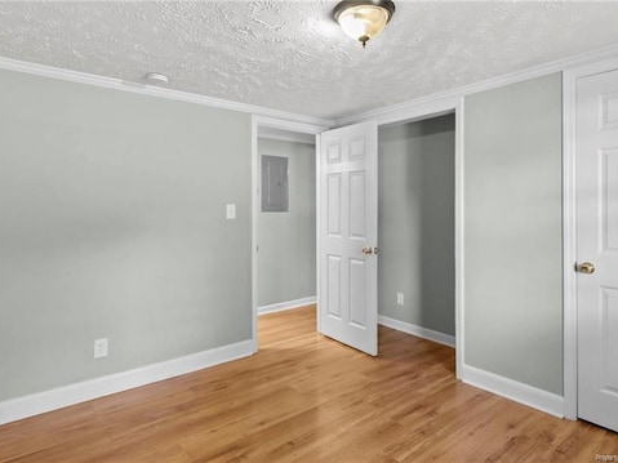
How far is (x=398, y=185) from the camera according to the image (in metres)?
4.19

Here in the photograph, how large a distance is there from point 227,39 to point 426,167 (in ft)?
8.03

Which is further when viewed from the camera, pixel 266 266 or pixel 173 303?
pixel 266 266

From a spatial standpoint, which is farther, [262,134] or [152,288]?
[262,134]

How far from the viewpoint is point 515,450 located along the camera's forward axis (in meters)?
2.09

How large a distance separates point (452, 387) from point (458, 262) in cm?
93

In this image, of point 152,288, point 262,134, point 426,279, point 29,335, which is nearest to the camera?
point 29,335

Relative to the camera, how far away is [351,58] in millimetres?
2338

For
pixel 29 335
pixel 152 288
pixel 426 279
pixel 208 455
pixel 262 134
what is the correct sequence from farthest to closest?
pixel 262 134 → pixel 426 279 → pixel 152 288 → pixel 29 335 → pixel 208 455

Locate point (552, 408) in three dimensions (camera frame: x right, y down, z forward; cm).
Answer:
(156, 113, 246)

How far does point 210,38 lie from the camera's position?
208 centimetres

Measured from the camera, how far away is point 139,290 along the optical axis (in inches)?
117

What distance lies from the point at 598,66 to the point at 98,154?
3.23m

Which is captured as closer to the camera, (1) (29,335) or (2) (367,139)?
(1) (29,335)

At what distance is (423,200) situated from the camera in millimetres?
3944

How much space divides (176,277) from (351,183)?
1714mm

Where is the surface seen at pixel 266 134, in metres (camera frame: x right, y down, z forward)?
(-0.52, -1.19, 4.84)

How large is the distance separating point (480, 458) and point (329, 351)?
173 centimetres

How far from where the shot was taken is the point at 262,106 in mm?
3460

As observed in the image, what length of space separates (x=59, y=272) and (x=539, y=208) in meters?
3.19

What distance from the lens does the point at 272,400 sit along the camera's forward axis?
2.71m

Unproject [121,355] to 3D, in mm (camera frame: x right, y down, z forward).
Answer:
(-1357, 901, 2896)

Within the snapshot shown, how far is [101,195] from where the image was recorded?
2.80 meters
